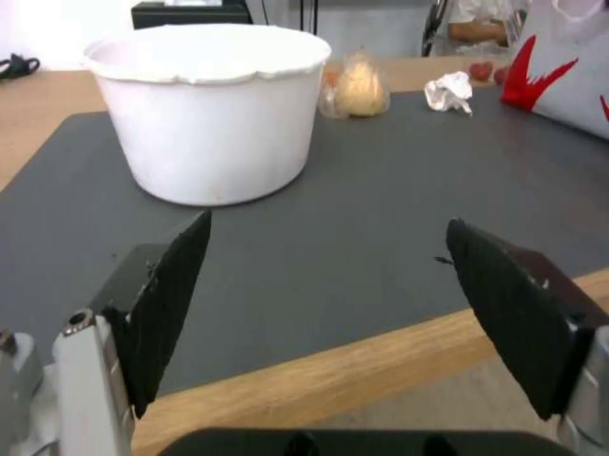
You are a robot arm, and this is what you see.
At what distance from the camera does the beige bun at (x=358, y=86) appear in cm? I'd say 44.1 cm.
How far back from the lens is the white bowl at (x=209, y=107) in cm? 22.5 cm, roughly.
Depth ordering question: the point at (x=80, y=394) in front of the crumpled tissue at (x=450, y=92) relative to the camera? yes
What depth would a depth sensor at the camera report for the point at (x=101, y=18) in cm? Estimated at 62.8 cm.
